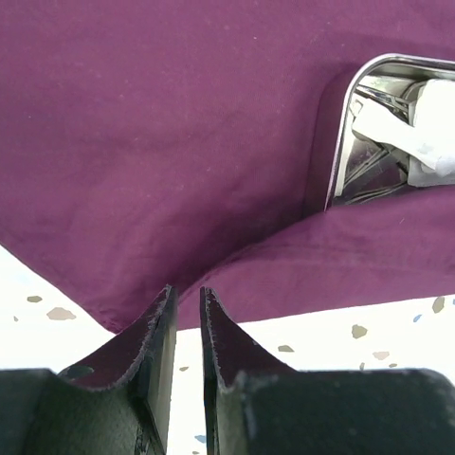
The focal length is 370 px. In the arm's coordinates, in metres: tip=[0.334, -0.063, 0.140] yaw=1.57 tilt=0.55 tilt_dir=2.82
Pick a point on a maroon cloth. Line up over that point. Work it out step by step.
Maroon cloth: pixel (124, 141)
Going straight down, the gripper lands at: (162, 210)
Offset right in the image ≈ -0.023 m
Offset up in the image ≈ 0.048 m
Image right, in the arm's axes = (cos(yaw), sin(yaw)) = (cos(1.57), sin(1.57)) = (0.001, 1.000)
Image up, in the arm's axes = (-sin(yaw), cos(yaw)) = (-1.000, 0.001)
Move = offset right * image right + offset up * image up = -0.023 * (0.001, 1.000) + 0.048 * (-1.000, 0.001) = (-0.048, -0.023) m
Goal = tip + move = (0.334, -0.063) + (-0.048, -0.023) = (0.286, -0.086) m
Length of the move = sqrt((-0.048)^2 + (-0.023)^2) = 0.053 m
Lined up already (within 0.02 m)? 0.053 >= 0.02, so no
